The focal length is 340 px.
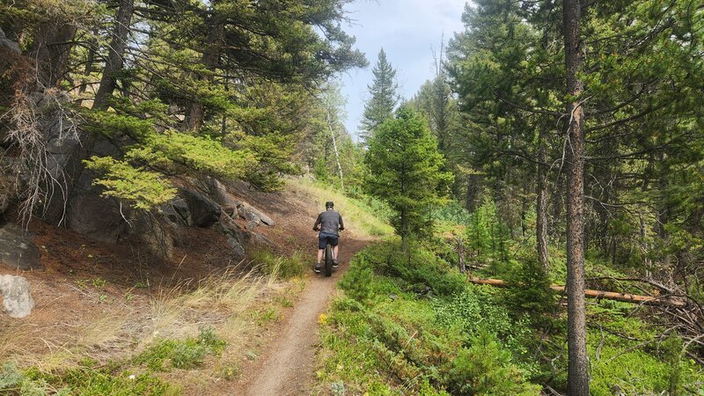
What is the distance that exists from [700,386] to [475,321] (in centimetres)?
402

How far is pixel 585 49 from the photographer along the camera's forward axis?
24.3ft

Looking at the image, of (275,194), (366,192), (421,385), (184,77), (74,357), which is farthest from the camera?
(275,194)

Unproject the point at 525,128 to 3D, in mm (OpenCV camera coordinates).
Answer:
(4176, -1660, 8148)

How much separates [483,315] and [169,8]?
1134 cm

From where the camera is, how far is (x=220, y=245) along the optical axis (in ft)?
33.6

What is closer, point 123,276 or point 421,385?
point 421,385

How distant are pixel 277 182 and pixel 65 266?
4463mm

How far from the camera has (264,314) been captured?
731cm

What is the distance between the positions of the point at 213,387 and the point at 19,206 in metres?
5.24

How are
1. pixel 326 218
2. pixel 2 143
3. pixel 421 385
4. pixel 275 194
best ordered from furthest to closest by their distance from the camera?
1. pixel 275 194
2. pixel 326 218
3. pixel 2 143
4. pixel 421 385

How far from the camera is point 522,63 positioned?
7.35 m

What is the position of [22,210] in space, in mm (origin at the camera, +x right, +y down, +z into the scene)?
(-6373, 247, 6559)

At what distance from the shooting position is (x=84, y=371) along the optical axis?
4305 mm

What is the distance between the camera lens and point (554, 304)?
876cm

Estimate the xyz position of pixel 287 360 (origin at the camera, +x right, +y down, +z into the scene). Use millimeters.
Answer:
(-1126, 2827, 5906)

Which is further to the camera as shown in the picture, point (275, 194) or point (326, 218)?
point (275, 194)

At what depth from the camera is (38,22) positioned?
21.3ft

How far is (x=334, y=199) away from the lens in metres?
24.5

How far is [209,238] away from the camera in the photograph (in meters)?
10.3

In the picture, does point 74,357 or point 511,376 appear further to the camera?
point 511,376

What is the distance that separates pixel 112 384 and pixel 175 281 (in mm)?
3611

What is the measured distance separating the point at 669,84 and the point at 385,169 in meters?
8.37
